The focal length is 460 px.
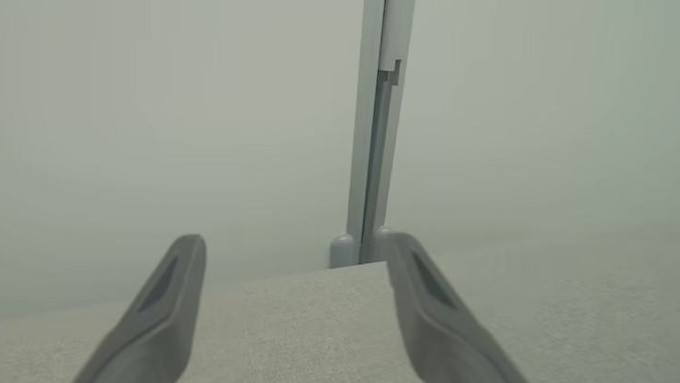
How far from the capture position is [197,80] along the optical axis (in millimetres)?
546

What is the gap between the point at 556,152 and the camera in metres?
0.81

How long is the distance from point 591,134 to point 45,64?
2.718 feet

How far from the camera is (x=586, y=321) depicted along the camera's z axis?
34.4 centimetres

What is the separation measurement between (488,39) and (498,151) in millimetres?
183

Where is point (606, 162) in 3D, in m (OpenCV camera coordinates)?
(0.481, -0.052, 0.864)

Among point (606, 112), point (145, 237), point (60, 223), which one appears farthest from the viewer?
point (606, 112)

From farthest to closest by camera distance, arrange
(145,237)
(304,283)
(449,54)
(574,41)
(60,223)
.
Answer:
(574,41), (449,54), (145,237), (60,223), (304,283)

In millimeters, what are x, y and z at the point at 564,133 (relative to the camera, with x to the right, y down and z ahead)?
(375, -96, 800)

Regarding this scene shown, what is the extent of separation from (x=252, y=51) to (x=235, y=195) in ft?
0.62

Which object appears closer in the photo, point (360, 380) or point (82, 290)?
point (360, 380)

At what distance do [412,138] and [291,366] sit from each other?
482mm

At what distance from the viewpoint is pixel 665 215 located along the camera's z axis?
98.9 centimetres

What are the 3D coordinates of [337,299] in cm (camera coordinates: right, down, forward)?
(-0.2, 8.6, 35.9)

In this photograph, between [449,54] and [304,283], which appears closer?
[304,283]

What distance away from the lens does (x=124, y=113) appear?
0.53m

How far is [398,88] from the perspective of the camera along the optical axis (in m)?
0.66

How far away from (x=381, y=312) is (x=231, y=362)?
11.8cm

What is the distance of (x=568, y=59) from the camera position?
29.18 inches

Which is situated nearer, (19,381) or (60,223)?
(19,381)

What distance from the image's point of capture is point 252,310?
0.34 m

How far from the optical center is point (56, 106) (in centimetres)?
49.6

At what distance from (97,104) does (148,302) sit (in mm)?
512
